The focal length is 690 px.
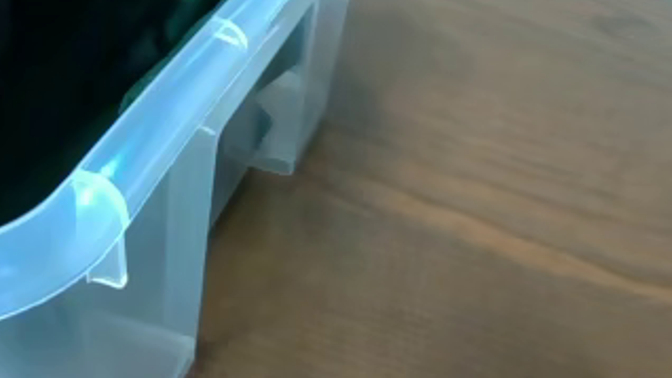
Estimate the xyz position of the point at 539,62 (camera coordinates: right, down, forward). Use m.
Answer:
(0.130, -0.080, 0.424)

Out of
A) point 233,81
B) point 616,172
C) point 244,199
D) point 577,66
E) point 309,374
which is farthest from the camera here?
point 577,66

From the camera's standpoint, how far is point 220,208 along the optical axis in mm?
297

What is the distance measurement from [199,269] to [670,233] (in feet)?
0.74

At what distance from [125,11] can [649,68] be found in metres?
0.35

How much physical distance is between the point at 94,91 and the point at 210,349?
10.1cm

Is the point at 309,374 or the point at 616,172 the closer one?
the point at 309,374

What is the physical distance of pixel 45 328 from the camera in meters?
0.15

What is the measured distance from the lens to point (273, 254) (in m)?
0.29

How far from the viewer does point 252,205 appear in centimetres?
30.7

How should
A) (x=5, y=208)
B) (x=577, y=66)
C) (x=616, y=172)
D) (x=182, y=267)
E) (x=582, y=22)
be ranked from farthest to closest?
(x=582, y=22) → (x=577, y=66) → (x=616, y=172) → (x=182, y=267) → (x=5, y=208)

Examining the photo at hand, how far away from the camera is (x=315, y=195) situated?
0.32 metres

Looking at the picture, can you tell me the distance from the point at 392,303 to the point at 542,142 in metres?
0.14

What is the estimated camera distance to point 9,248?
0.362ft

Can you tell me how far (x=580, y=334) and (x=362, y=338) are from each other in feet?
0.29

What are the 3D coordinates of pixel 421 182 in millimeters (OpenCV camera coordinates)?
(42, -3, 329)

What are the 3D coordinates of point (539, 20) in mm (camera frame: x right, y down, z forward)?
(142, -117, 465)

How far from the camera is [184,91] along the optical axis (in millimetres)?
144

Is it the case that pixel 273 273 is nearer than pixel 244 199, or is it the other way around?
pixel 273 273

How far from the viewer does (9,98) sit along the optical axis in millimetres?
176

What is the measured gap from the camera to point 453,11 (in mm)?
460

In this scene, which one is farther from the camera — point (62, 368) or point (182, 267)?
point (182, 267)

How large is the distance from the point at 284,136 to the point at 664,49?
11.77 inches
